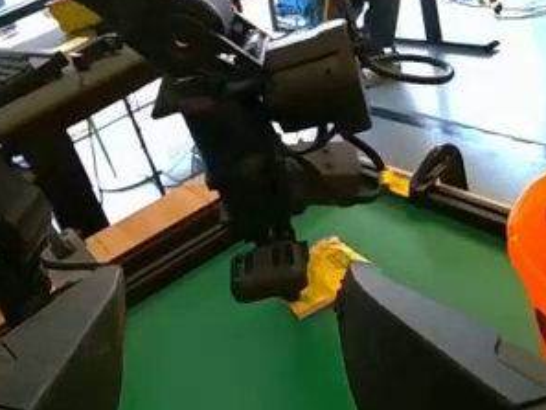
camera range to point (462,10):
381.9 centimeters
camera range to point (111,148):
320.6 centimeters
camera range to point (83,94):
87.3 centimeters
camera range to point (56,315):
7.7 centimeters
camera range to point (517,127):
245.6 centimeters
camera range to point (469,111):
269.3 centimeters
